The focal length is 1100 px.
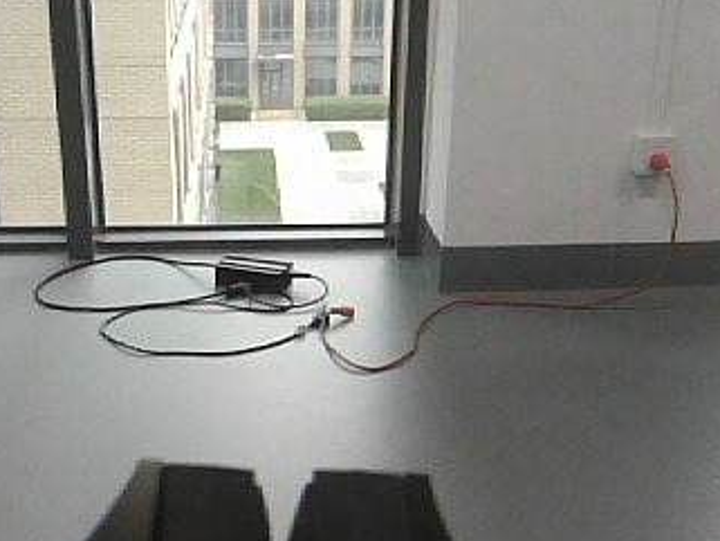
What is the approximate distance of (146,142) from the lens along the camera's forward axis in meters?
2.705

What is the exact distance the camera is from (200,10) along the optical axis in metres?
2.614

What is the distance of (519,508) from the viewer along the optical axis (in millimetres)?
1728

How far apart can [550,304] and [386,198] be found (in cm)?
52.5

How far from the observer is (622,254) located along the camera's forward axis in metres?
2.593

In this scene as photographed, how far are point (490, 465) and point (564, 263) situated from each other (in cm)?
84.9

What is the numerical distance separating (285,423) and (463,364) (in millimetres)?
423

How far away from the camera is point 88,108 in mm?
2642

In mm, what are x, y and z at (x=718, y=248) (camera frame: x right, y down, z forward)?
(810, -49, 2615)

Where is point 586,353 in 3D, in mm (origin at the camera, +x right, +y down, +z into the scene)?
(449, 166, 2254)

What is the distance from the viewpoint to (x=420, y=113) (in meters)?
2.646

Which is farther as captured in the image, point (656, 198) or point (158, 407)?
point (656, 198)

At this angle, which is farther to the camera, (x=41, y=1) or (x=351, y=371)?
(x=41, y=1)

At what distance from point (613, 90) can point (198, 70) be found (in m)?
0.956

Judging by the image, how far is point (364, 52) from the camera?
2686 millimetres

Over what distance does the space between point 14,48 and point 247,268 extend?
77.6 cm

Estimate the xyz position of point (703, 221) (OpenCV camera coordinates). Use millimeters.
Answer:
(768, -110, 2591)

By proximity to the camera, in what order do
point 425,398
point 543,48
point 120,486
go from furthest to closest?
point 543,48, point 425,398, point 120,486

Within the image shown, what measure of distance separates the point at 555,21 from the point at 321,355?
873mm

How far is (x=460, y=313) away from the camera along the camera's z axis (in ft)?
7.938

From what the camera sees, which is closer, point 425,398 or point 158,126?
point 425,398

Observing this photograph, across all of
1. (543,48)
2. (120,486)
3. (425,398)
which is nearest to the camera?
(120,486)

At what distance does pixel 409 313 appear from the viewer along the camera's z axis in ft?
7.908
